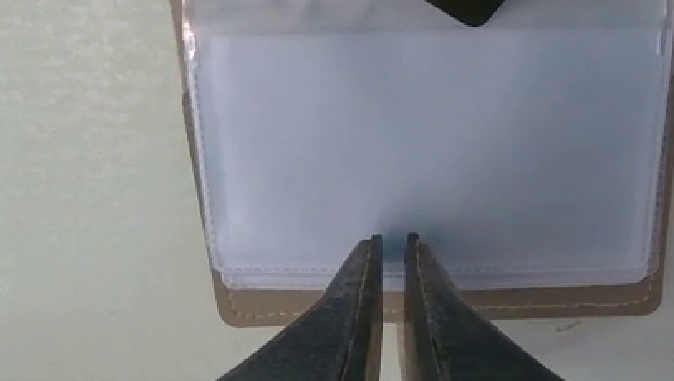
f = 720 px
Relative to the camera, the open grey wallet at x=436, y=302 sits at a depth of 10.4 centimeters.
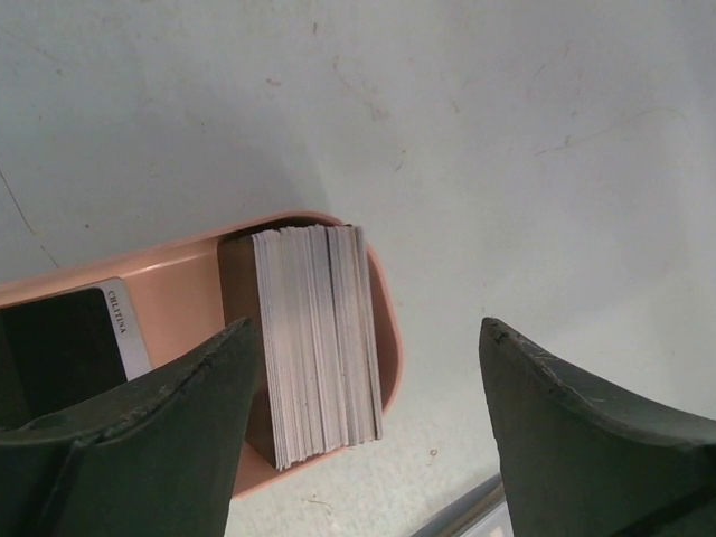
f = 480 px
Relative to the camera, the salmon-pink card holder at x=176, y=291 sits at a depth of 21.0 centimeters.
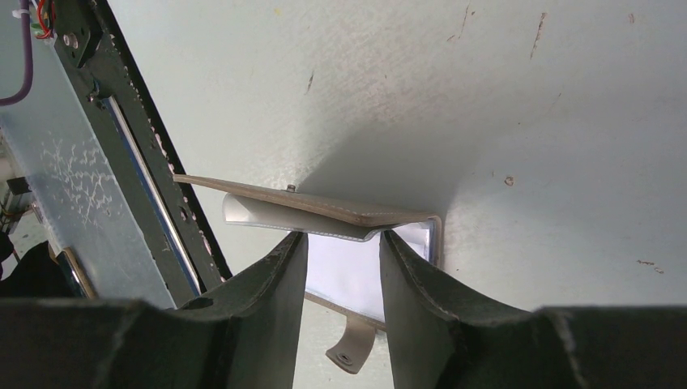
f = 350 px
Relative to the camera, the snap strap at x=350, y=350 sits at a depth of 21.1 centimeters.
